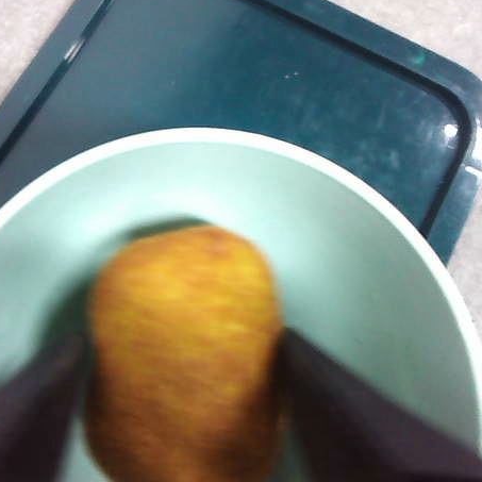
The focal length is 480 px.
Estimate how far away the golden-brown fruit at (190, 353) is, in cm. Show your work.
True span ≈ 4.1 cm
Edge pixels: (95, 352), (275, 355)
Span in pixels = √((275 - 95)² + (355 - 352)²) = 180 px
Depth = focal length · true span / span in pixels = 480 · 4.1 / 180 = 10.9 cm
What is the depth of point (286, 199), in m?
0.129
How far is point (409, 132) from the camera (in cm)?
17.9
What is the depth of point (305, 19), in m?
0.189
